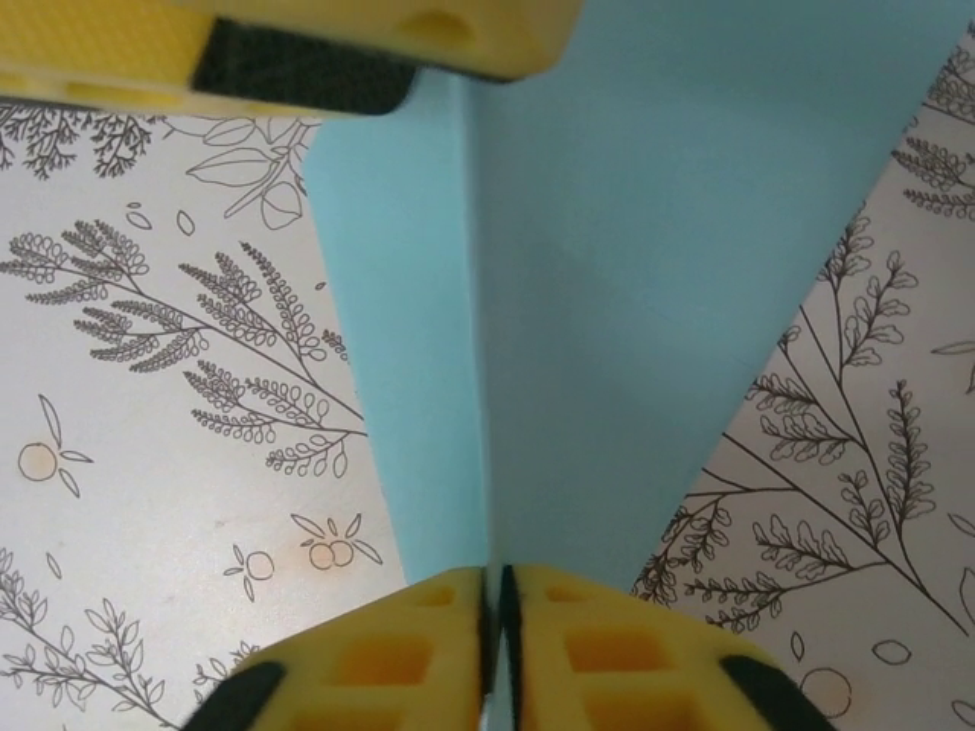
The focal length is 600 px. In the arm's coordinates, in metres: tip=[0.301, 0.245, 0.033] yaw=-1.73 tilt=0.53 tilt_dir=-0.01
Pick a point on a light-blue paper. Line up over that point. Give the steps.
Light-blue paper: at (573, 252)
Going straight down, the gripper lands at: (507, 563)
Offset right in the picture ≈ 0.014 m
Offset up in the picture ≈ 0.059 m
Picture right, in the arm's axes = (cos(yaw), sin(yaw)) = (cos(-1.73), sin(-1.73)) = (-0.159, -0.987)
Picture up, in the arm's axes = (-sin(yaw), cos(yaw)) = (0.987, -0.159)
Move = offset right × picture right + offset up × picture up = 0.014 × (-0.159, -0.987) + 0.059 × (0.987, -0.159) = (0.056, -0.023) m
Goal = tip + move = (0.301, 0.245) + (0.056, -0.023) = (0.357, 0.222) m
Length of the move = √(0.056² + (-0.023)²) = 0.061 m
Lined up before the move (within 0.02 m)? 0.061 ≥ 0.02, so no
